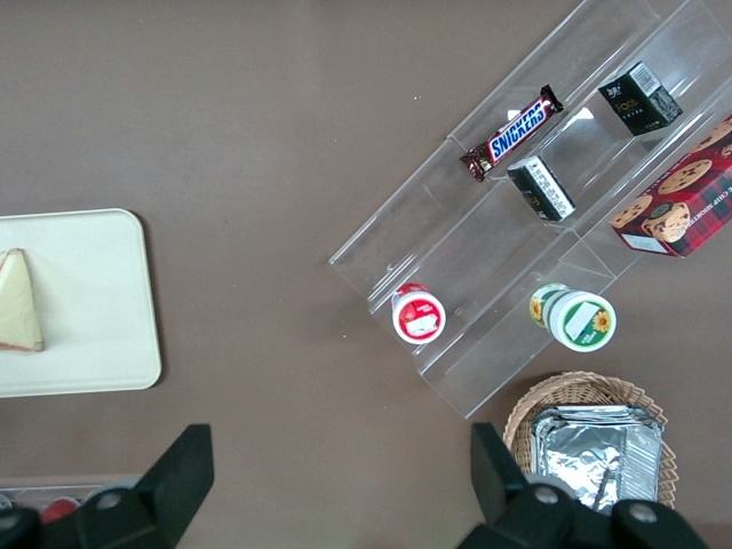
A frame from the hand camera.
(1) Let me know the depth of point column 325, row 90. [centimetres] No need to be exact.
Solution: 58 centimetres.
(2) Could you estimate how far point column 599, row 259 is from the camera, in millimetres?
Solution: 566 millimetres.
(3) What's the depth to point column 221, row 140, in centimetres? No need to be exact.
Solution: 59 centimetres.
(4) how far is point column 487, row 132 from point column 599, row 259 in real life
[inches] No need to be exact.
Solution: 8 inches.
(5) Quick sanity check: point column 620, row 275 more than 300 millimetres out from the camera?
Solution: Yes.
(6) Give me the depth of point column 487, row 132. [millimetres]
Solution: 580 millimetres.
